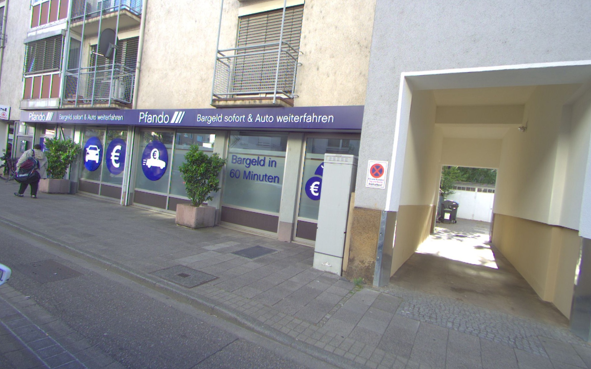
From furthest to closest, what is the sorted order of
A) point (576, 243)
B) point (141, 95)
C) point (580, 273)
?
point (141, 95)
point (576, 243)
point (580, 273)

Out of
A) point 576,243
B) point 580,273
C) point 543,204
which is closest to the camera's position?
point 580,273

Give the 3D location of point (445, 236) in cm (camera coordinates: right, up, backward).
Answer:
(646, -215, -1303)

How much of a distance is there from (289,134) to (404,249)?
3.50m

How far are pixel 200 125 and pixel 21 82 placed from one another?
11850mm

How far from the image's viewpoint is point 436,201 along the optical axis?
13714 millimetres

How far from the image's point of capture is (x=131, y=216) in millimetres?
7942

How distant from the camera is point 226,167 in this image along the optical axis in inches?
312

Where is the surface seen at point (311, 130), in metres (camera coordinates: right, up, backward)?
(0.33, 1.11, -6.55)

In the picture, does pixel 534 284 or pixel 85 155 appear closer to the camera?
pixel 534 284

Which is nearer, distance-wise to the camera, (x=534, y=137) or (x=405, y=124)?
(x=405, y=124)

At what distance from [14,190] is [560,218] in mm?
15487

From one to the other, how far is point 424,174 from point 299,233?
12.6 ft

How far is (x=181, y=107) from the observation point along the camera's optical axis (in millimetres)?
8771

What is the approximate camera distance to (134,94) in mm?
9680

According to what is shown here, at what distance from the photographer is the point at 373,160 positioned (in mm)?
4662

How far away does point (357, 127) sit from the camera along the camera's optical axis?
5768 mm

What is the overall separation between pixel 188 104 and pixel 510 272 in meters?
9.02

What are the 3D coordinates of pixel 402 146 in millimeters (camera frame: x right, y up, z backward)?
(1616, 550, -4624)

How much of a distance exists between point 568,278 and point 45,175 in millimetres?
12671

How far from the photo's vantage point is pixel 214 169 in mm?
7362

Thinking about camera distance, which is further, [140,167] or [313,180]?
[140,167]

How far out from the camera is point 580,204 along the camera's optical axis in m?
4.11
